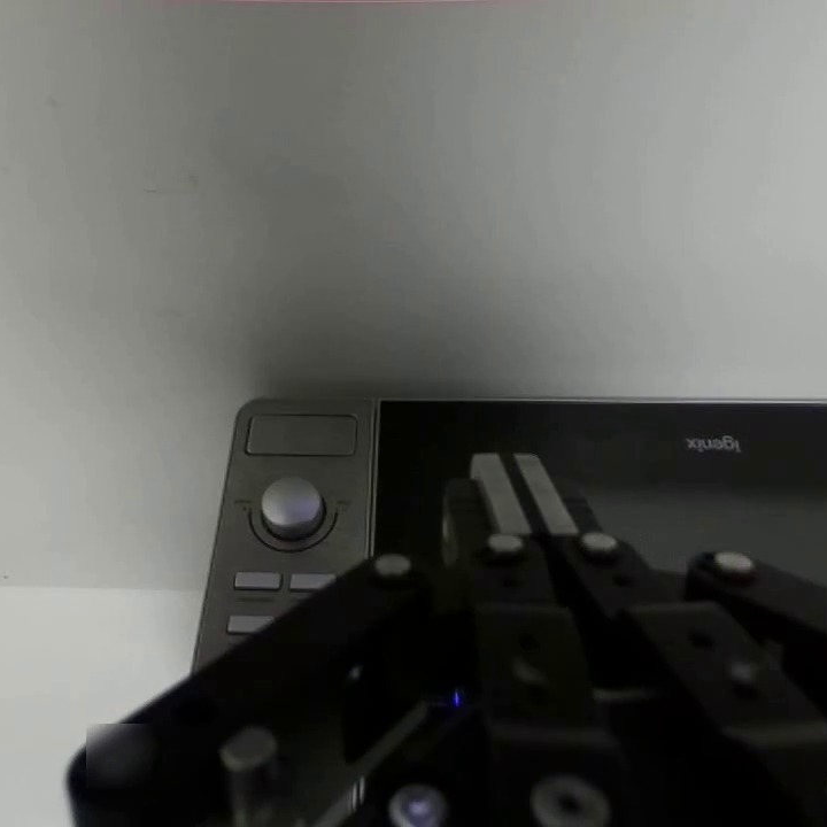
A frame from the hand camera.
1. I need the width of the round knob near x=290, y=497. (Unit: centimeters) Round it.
Approximately 3 centimeters
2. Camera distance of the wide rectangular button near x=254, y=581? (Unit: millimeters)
Approximately 375 millimeters
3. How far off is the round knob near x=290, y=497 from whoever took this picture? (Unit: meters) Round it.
Approximately 0.39 meters
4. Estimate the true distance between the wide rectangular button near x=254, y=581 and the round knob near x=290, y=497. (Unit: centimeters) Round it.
Approximately 4 centimeters
